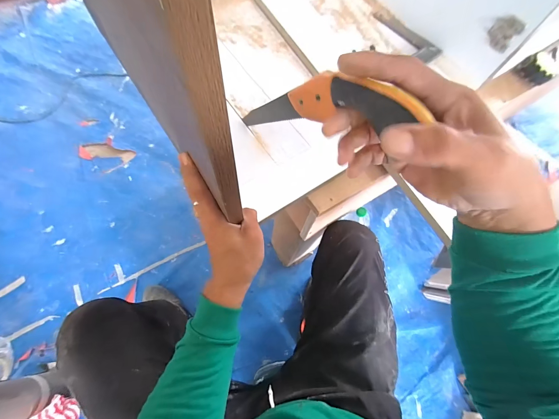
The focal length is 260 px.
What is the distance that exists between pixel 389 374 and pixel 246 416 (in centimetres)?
27.5

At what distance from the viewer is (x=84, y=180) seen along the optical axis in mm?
1114

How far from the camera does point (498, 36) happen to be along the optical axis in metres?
0.485

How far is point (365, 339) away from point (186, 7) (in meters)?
0.540

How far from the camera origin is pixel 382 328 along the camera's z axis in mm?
500

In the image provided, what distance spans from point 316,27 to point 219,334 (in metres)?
0.637

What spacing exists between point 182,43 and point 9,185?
145.7 cm

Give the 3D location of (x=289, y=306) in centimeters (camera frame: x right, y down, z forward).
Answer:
(3.8, 35.1, 94.2)

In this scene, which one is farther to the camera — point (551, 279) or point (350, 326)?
point (350, 326)

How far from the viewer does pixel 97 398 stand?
40.0 centimetres

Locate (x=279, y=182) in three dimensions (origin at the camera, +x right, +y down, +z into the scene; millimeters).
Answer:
(1, -45, 437)

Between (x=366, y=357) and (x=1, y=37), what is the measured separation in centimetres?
230.8

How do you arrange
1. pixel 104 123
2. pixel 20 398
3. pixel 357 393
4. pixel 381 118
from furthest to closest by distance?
1. pixel 104 123
2. pixel 20 398
3. pixel 357 393
4. pixel 381 118

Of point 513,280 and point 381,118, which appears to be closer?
point 381,118

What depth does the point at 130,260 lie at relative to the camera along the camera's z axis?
3.270 ft

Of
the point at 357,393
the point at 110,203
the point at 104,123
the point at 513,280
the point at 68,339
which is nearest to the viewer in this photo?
the point at 513,280

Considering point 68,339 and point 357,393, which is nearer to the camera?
point 68,339

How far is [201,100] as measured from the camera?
149mm

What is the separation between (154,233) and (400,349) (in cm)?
102.7

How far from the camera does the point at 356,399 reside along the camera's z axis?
452 millimetres

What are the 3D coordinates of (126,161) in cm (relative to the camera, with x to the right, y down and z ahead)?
(-68.6, -21.4, 116.2)

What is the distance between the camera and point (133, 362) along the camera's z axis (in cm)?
42.0

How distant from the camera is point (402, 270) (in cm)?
103.3
